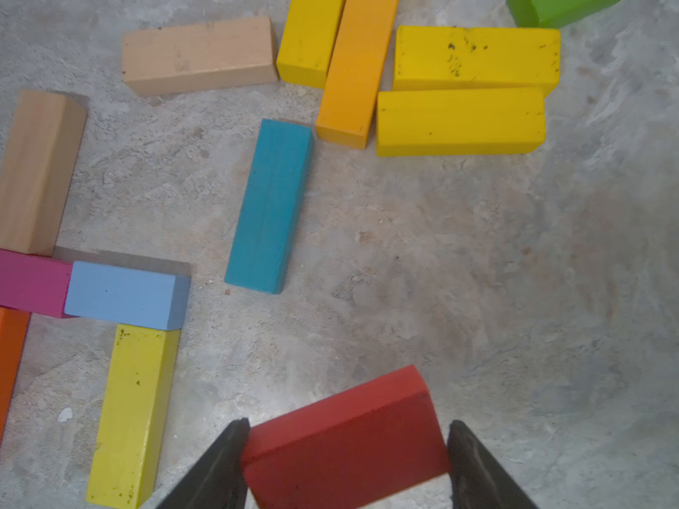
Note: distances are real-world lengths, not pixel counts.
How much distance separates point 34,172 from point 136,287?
9.1cm

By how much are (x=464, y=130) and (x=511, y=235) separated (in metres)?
0.062

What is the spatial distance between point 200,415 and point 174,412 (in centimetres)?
1.6

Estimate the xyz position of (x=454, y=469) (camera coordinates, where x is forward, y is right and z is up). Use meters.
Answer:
(0.081, 0.034, -0.060)

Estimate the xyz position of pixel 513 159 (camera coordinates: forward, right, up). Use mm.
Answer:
(170, 103, 52)

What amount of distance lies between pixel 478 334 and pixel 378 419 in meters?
0.105

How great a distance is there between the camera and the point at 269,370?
0.164 m

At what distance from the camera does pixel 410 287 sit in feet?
0.541

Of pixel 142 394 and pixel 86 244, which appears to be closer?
pixel 142 394

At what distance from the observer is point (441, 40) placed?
6.52 inches

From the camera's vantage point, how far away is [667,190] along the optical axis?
16.3 centimetres

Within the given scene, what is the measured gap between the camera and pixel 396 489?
0.082 metres

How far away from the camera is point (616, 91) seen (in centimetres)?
17.1

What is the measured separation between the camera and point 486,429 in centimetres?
15.3

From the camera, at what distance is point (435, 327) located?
0.161m

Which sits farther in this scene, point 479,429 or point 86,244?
point 86,244

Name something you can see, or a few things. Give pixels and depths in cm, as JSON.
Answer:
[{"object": "red block", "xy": [338, 409], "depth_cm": 8.6}, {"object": "teal block", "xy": [269, 205], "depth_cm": 16.1}]
